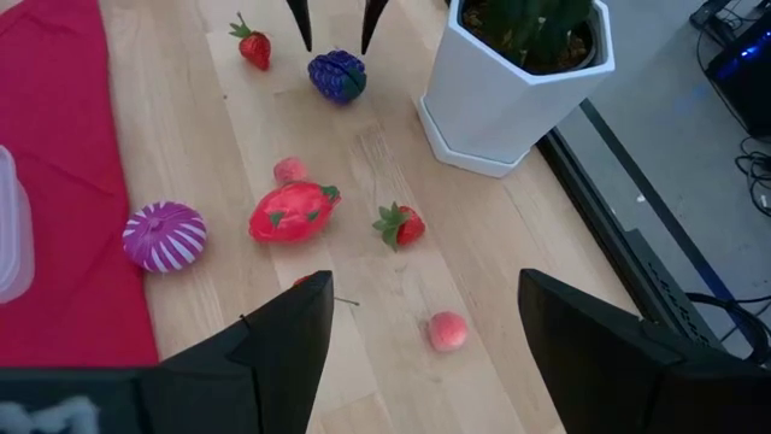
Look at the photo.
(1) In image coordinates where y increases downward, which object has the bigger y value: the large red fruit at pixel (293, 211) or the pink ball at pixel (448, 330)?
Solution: The pink ball
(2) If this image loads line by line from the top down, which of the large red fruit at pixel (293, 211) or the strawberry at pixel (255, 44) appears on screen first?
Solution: The strawberry
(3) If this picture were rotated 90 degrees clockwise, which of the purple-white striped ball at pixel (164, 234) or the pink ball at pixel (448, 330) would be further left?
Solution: The pink ball
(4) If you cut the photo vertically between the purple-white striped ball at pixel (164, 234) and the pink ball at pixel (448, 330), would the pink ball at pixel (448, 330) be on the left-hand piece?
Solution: No
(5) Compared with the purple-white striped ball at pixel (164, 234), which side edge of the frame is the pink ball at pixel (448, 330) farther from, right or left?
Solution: Left
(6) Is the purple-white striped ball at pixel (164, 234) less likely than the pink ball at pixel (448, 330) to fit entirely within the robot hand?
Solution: Yes
